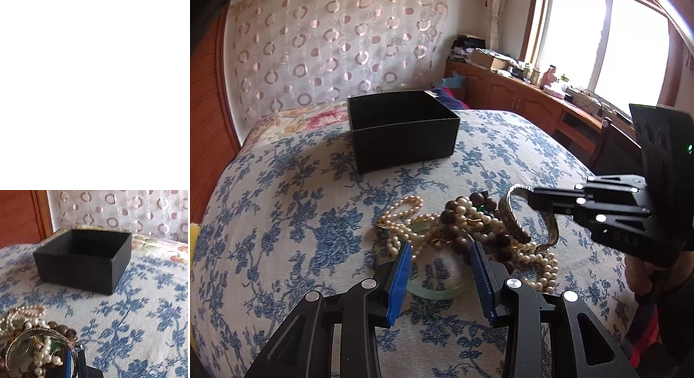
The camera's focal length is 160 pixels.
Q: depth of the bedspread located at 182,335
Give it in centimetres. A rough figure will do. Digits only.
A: 17
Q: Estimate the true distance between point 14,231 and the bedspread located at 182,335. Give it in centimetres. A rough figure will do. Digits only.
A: 123
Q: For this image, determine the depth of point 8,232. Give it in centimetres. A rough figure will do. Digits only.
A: 103
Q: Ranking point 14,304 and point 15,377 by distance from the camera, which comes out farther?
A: point 14,304
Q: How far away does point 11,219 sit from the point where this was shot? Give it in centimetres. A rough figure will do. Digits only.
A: 103
